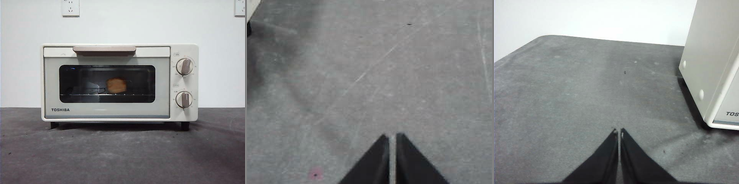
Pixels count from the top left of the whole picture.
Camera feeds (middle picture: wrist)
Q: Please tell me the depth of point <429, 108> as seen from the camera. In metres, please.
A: The camera is 0.314 metres from point <429, 108>.
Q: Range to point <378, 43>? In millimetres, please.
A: 404 millimetres from the camera.
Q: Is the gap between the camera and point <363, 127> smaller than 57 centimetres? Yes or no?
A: Yes
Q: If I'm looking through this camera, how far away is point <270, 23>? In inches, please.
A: It's roughly 17.3 inches from the lens.
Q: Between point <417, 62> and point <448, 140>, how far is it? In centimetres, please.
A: ~11.7 centimetres
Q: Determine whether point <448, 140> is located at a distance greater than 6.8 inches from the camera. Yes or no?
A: Yes
